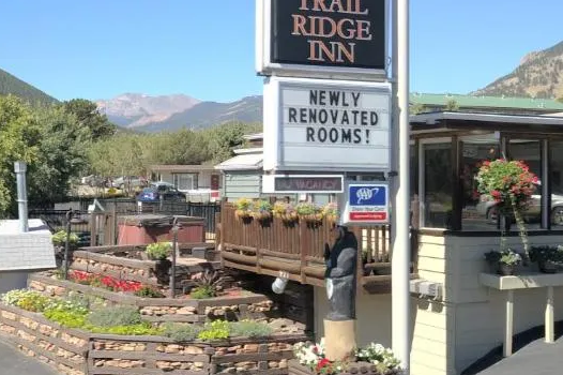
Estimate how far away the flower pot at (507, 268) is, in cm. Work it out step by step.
Edge pixels: (497, 267), (517, 272)
Real span ≈ 30.7 cm
Apparent span = √((517 - 497)² + (272 - 267)²) = 21 px
Focal length ≈ 790 px
Distance from the camera = focal length · real span / apparent span = 790 · 30.7 / 21 = 1154.9 cm
